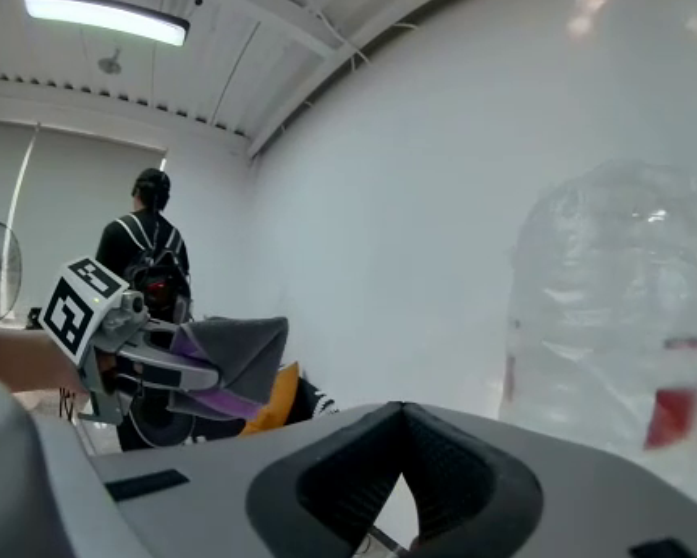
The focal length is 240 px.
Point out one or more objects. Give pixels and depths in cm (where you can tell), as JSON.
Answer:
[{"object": "bottle", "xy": [631, 311], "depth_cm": 30.0}, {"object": "person", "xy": [146, 256]}]

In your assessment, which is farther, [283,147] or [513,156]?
[283,147]

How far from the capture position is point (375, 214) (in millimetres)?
1041

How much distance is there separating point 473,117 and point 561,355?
810 mm

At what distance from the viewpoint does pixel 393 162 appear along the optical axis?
0.99 m

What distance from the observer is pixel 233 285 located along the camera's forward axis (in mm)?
2662

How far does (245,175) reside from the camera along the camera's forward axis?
2831 millimetres

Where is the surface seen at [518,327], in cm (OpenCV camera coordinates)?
(43.6, 13.1, 53.0)

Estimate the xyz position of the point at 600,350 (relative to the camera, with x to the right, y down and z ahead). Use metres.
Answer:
(0.545, 0.165, 0.347)

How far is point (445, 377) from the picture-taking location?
68.8 centimetres

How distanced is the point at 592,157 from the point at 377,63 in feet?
4.57

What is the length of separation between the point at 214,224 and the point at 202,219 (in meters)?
0.13

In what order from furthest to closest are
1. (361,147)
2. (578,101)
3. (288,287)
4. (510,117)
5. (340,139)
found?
1. (288,287)
2. (340,139)
3. (361,147)
4. (510,117)
5. (578,101)

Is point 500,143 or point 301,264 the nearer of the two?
point 500,143

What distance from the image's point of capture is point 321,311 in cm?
130.5

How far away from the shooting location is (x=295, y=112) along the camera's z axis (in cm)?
210.1

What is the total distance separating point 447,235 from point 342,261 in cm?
58.0

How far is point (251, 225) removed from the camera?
8.598 feet
